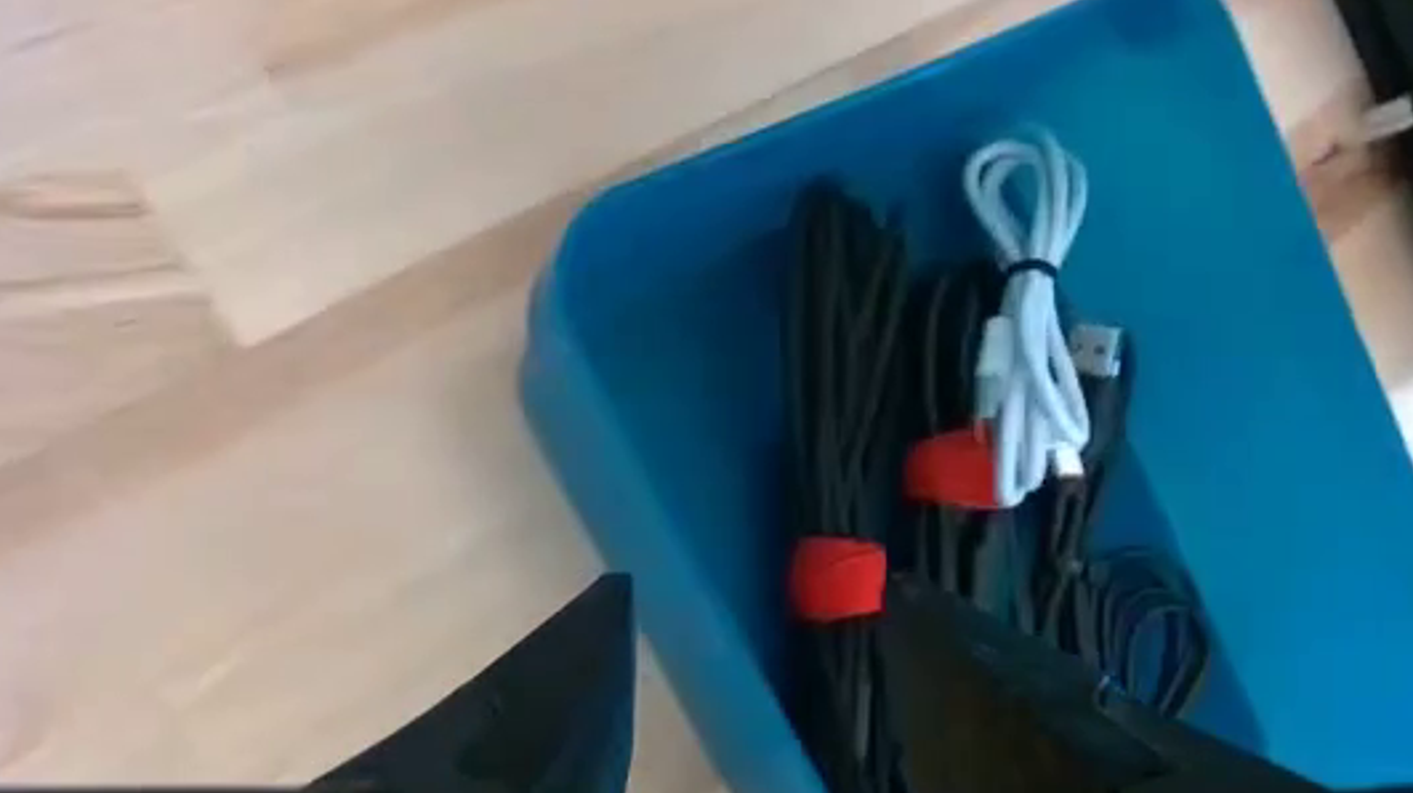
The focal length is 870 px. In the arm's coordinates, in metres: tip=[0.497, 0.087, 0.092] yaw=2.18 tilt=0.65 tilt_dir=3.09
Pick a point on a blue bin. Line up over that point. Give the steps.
Blue bin: pixel (639, 549)
Going straight down, the gripper lands at: (558, 593)
Gap right in the picture ≈ 0.006 m
Gap up in the picture ≈ 0.009 m
Picture right, in the arm's axes = (cos(yaw), sin(yaw)) = (cos(2.18), sin(2.18)) = (-0.572, 0.820)
Picture up, in the arm's axes = (-sin(yaw), cos(yaw)) = (-0.820, -0.572)
Move = gap right × picture right + gap up × picture up = 0.006 × (-0.572, 0.820) + 0.009 × (-0.820, -0.572) = (-0.011, 0.000) m
Target = tip + move = (0.497, 0.087) + (-0.011, 0.000) = (0.486, 0.087) m
Length of the move = √((-0.011)² + 0.000²) = 0.011 m
Lined up before moving (within 0.02 m)? 0.011 < 0.02, so yes
